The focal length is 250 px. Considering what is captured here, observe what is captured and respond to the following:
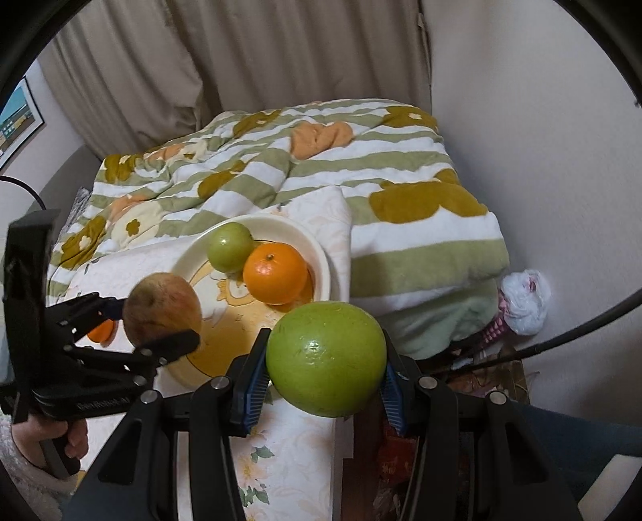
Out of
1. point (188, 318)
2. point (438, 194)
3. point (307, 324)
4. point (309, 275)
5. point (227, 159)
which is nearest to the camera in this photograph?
point (307, 324)

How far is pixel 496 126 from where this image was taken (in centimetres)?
47.8

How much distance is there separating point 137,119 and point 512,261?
6.064 ft

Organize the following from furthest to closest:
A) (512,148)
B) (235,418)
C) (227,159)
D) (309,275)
(227,159)
(512,148)
(309,275)
(235,418)

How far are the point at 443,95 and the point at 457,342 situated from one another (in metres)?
0.955

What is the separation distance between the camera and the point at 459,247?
351 millimetres

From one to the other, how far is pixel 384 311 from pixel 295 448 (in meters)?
0.300

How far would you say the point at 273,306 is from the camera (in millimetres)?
234

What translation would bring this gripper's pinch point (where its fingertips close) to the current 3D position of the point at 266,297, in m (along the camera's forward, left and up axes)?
(0.080, 0.049, 0.017)

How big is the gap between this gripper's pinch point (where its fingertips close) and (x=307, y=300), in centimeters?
10.1

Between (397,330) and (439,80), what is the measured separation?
1.019 m

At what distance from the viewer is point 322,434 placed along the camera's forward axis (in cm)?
16.1

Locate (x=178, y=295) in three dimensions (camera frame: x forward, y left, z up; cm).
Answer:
(16.0, 10.6, -1.6)

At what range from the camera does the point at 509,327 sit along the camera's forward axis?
45.2cm

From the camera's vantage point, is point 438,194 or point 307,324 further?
point 438,194

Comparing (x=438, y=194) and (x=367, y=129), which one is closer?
(x=438, y=194)

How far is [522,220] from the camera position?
476 mm

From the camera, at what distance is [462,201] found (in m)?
0.366

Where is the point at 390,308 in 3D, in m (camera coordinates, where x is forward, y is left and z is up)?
(0.412, -0.119, -0.060)

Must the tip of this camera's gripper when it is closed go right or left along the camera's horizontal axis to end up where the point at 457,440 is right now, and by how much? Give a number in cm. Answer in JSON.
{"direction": "right", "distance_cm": 3.5}

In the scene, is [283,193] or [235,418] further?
[283,193]

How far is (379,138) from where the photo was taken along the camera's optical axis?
0.673m

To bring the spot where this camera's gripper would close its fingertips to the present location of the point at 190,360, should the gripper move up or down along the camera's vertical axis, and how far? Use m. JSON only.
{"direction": "down", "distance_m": 0.052}

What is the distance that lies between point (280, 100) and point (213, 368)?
1.337 metres

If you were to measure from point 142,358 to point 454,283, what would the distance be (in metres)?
0.418

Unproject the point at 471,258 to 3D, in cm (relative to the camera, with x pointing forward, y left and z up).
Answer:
(34.6, -24.2, 2.5)

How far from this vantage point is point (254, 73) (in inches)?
36.09
